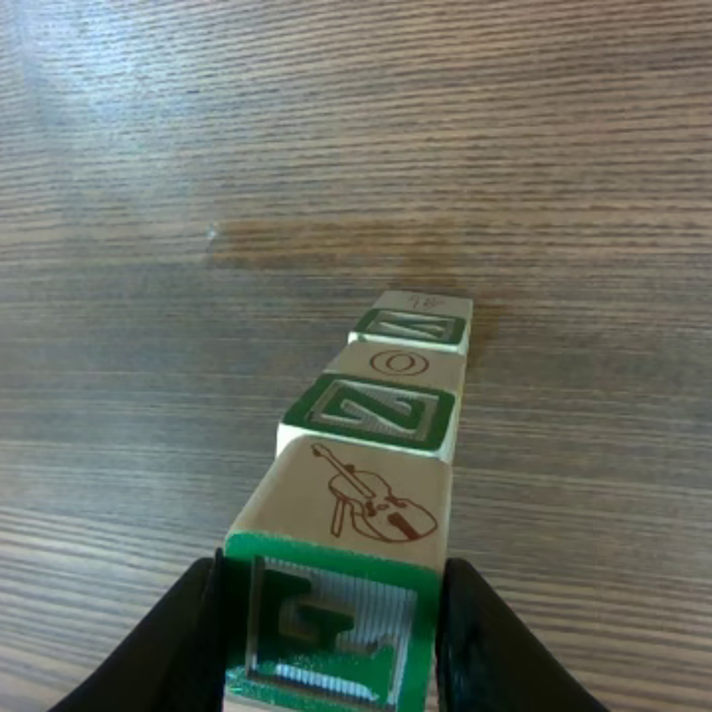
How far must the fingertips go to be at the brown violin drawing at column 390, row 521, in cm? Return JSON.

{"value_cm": 1.4}

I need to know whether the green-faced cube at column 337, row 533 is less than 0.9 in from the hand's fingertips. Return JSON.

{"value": true}

